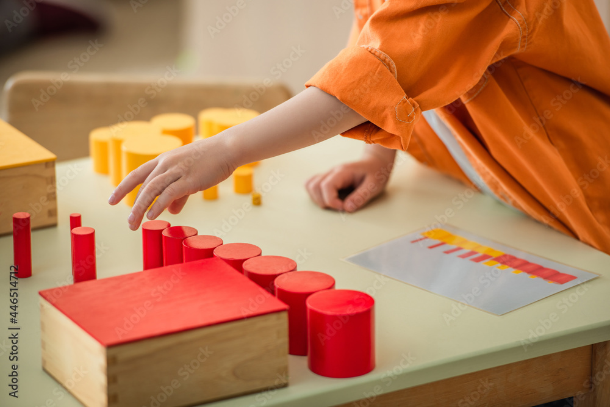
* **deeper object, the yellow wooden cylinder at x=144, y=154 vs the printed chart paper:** The yellow wooden cylinder.
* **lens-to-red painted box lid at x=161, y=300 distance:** 746mm.
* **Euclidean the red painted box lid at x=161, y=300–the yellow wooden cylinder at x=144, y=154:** 374mm.
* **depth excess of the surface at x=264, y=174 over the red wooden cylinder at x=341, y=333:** 461mm.
